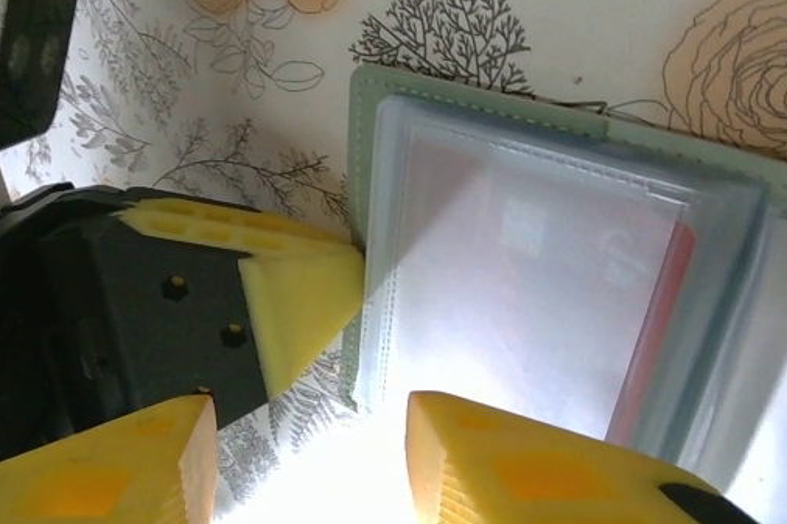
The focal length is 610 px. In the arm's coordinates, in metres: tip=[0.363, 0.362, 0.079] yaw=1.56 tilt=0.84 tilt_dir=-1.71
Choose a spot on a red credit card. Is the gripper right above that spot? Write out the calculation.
Red credit card: pixel (677, 286)
Spot straight below the gripper: (491, 305)
Offset right in the picture ≈ 0.032 m
Offset up in the picture ≈ 0.015 m
Picture right, in the arm's axes = (cos(yaw), sin(yaw)) = (cos(1.56), sin(1.56)) = (0.011, 1.000)
Picture up, in the arm's axes = (-sin(yaw), cos(yaw)) = (-1.000, 0.011)
Move = offset right × picture right + offset up × picture up = 0.032 × (0.011, 1.000) + 0.015 × (-1.000, 0.011) = (-0.015, 0.032) m
Target = tip + move = (0.363, 0.362) + (-0.015, 0.032) = (0.348, 0.394) m
Length of the move = √((-0.015)² + 0.032²) = 0.035 m
Lined up (within 0.02 m)? 0.035 ≥ 0.02, so no
